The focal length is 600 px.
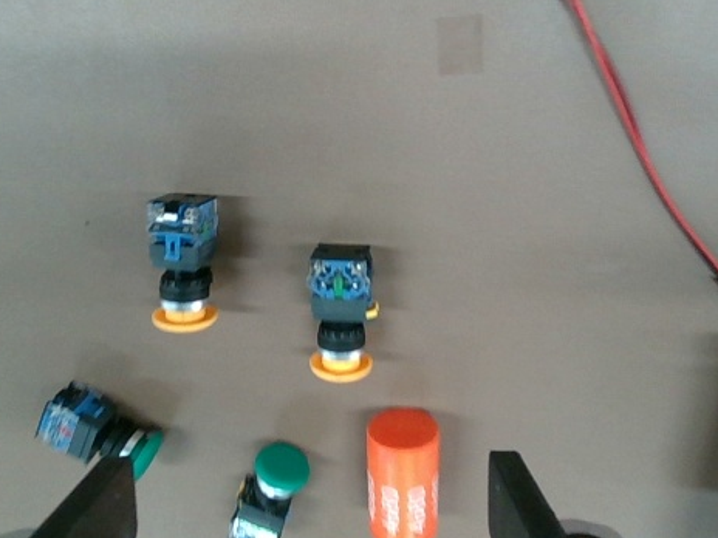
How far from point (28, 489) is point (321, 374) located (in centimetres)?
28.2

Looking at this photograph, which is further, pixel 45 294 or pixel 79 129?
pixel 45 294

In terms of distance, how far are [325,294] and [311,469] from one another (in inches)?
6.23

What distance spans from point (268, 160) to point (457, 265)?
12.9 centimetres

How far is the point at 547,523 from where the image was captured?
0.388ft

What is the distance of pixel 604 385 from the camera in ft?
1.263

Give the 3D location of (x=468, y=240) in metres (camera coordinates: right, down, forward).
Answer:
(0.065, -0.017, 0.358)

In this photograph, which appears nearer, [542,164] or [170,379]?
[542,164]

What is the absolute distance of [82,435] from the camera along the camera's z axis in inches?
16.03

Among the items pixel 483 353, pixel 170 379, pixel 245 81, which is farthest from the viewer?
pixel 170 379

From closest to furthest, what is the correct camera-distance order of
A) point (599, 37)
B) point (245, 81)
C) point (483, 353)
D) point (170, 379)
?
point (599, 37) → point (245, 81) → point (483, 353) → point (170, 379)

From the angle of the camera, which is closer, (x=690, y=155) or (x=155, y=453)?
(x=690, y=155)

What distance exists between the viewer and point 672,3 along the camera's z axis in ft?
0.973

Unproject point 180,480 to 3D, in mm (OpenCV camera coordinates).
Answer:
(-134, 158, 455)

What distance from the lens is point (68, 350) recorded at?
1.376ft

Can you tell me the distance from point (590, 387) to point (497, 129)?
17.8 cm

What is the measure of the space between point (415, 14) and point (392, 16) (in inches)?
0.48

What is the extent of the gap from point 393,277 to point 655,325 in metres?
0.161

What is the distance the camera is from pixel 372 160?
0.345m

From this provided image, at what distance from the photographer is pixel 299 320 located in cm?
39.2

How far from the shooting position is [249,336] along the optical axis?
0.400 meters

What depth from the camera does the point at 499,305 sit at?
1.220 ft

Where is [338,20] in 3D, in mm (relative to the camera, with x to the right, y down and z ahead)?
(-11, -134, 316)
